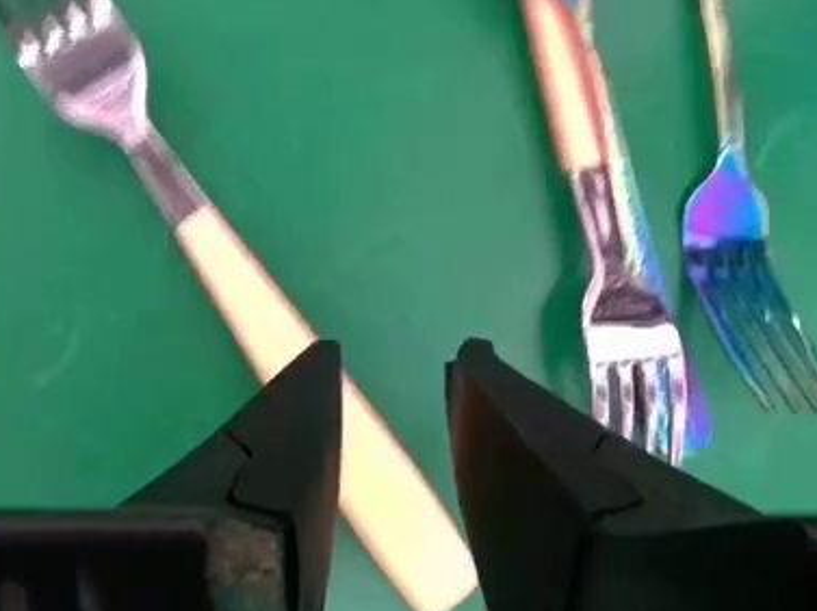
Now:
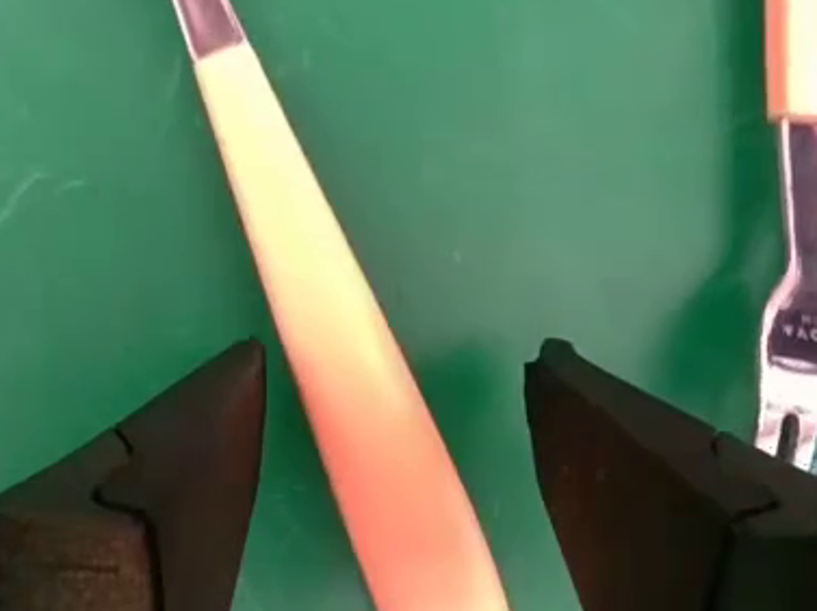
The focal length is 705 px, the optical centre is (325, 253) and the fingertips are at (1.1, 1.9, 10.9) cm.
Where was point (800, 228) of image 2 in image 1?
[598, 239]
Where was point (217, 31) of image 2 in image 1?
[187, 202]
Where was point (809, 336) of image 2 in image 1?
[616, 311]
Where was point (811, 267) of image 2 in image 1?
[610, 263]
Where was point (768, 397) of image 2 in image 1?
[595, 361]
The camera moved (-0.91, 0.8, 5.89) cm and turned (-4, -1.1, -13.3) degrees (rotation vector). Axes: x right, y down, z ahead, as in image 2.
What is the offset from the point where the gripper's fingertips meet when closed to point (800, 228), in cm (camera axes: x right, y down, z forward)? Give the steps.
Same point in image 1: (598, 239)
Lens distortion: small
Without the rotation = (598, 239) rotated by (4, 1.1, 13.3) degrees = (615, 255)
Shift in x = 615 − 800 = -185 px
Pixels from centre = 615 − 325 = 290 px
Depth = (focal length × move right − pixels from centre × move ahead) / shift = (705 × (-0.91) − 290 × 5.89) / (-185) = (-641.55 − 1708.1) / (-185) = -2349.65 / (-185) = 12.7 cm
Right of the camera ≈ 8.7 cm
Down from the camera ≈ -0.5 cm
From the fingertips = (right, down, depth) − fingertips = (8.7, -0.5, 12.7) − (1.1, 1.9, 10.9) = (7.6, -2.4, 1.8) cm
Between the fingers? no
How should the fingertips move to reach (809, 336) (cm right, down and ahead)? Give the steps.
Same point in image 1: (616, 311)
Lens distortion: small
Without the rotation = (616, 311) rotated by (4, 1.1, 13.3) degrees = (614, 329)
Shift in x = 614 − 809 = -195 px
Pixels from centre = 614 − 325 = 289 px
Depth = (focal length × move right − pixels from centre × move ahead) / shift = (705 × (-0.91) − 289 × 5.89) / (-195) = (-641.55 − 1702.21) / (-195) = -2343.76 / (-195) = 12.0 cm
Right of the camera = (x − centre x) × depth / focal length = (809 − 325) × 12.0 / 705 = 8.2 cm
Down from the camera = (y − centre y) × depth / focal length = (336 − 253) × 12.0 / 705 = 1.4 cm
From the fingertips = (right, down, depth) − fingertips = (8.2, 1.4, 12.0) − (1.1, 1.9, 10.9) = (7.1, -0.5, 1.1) cm
Between the fingers? no
